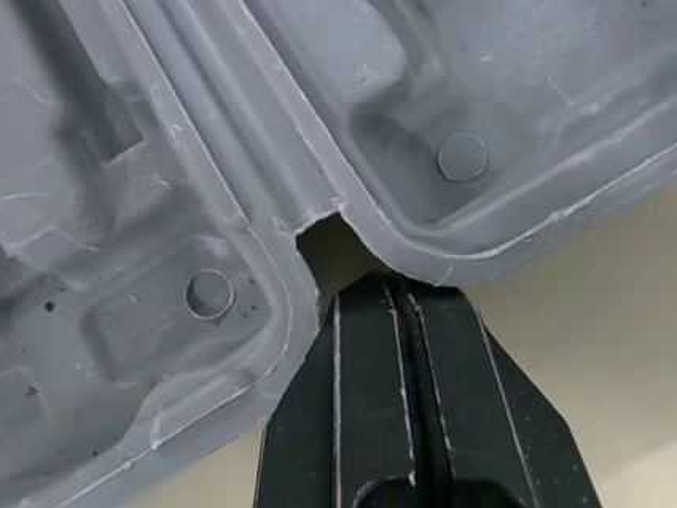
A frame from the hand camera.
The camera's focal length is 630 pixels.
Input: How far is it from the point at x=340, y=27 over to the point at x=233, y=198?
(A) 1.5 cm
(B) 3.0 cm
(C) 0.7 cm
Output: B
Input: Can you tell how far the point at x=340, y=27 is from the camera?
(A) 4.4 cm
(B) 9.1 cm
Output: B
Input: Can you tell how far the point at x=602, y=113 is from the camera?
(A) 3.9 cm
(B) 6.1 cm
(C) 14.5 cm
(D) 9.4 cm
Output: D
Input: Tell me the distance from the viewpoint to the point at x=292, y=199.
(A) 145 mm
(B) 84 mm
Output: B
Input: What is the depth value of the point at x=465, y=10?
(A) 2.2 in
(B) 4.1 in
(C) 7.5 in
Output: B
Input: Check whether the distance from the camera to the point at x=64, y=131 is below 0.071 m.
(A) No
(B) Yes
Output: A
